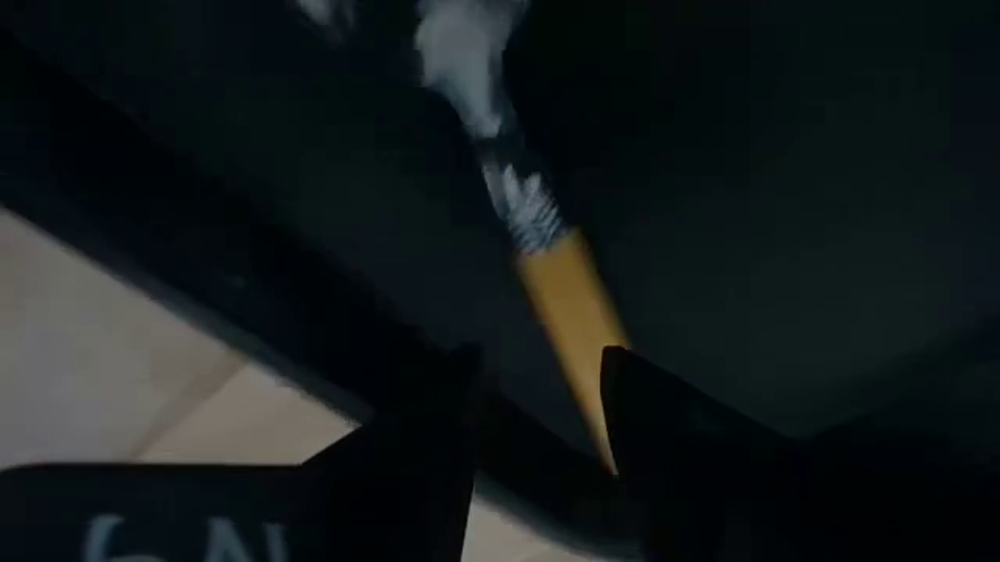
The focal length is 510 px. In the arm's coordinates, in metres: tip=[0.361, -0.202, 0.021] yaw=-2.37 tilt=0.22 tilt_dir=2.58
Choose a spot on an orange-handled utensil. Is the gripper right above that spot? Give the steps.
Orange-handled utensil: pixel (571, 313)
Going straight down, the gripper lands at: (541, 326)
Offset right in the image ≈ 0.006 m
Offset up in the image ≈ 0.004 m
Image right, in the arm's axes = (cos(yaw), sin(yaw)) = (cos(-2.37), sin(-2.37)) = (-0.717, -0.697)
Image up, in the arm's axes = (-sin(yaw), cos(yaw)) = (0.697, -0.717)
Move = offset right · image right + offset up · image up = 0.006 · (-0.717, -0.697) + 0.004 · (0.697, -0.717) = (-0.002, -0.007) m
Goal = tip + move = (0.361, -0.202) + (-0.002, -0.007) = (0.359, -0.209) m
Length of the move = √((-0.002)² + (-0.007)²) = 0.007 m
Lined up (within 0.02 m)? 0.007 < 0.02, so yes
